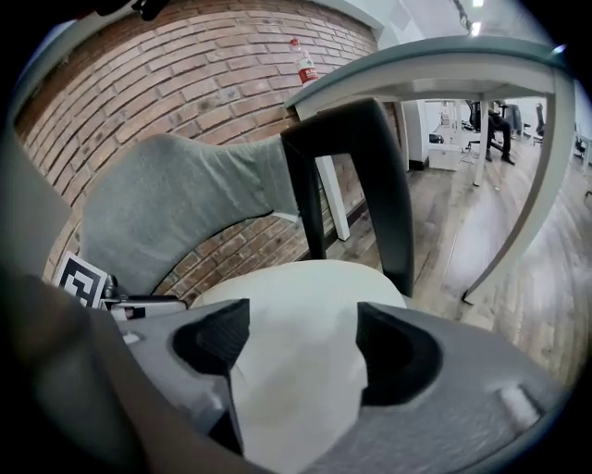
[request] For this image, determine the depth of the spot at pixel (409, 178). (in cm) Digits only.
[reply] 105.8
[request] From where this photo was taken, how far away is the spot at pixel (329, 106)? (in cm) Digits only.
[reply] 35.2
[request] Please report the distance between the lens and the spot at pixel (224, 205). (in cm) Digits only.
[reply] 23.8
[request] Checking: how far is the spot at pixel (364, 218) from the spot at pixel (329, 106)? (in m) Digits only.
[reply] 0.720
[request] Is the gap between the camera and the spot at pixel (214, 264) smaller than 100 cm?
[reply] Yes.
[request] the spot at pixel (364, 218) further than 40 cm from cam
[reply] Yes.
